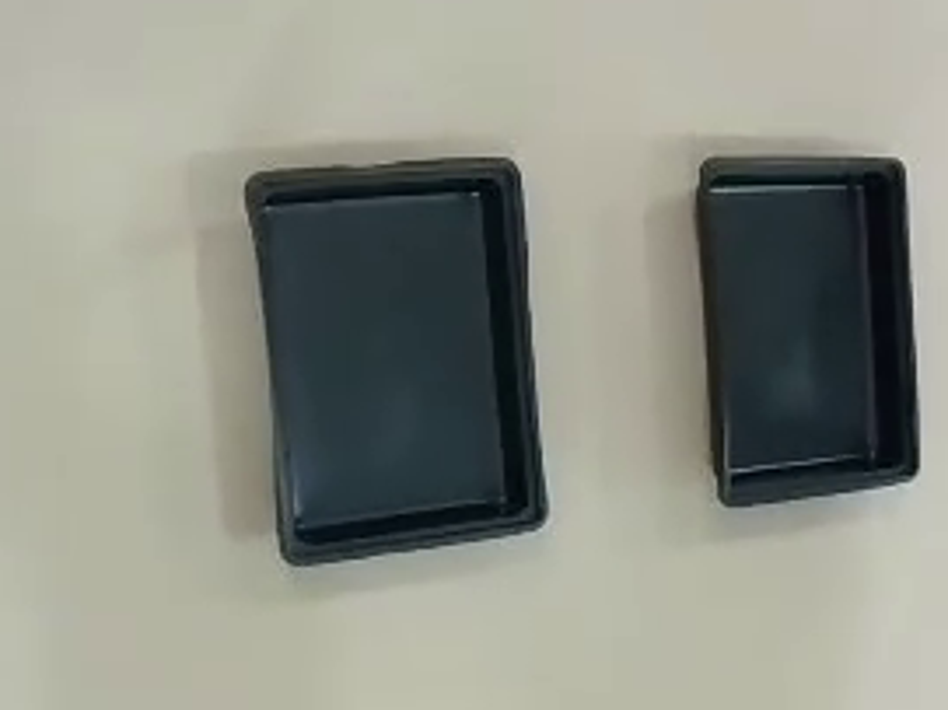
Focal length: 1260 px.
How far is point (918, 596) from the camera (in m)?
0.757
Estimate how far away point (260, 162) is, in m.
0.606
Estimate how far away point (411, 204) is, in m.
0.627
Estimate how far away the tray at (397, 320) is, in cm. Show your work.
Physical size ≈ 18.8 cm
Edge pixels: (381, 168), (417, 548)
Size in pixels = √((417 − 381)² + (548 − 168)²) = 382 px
Depth = focal length × physical size / size in pixels = 1260 × 18.8 / 382 = 62.0 cm
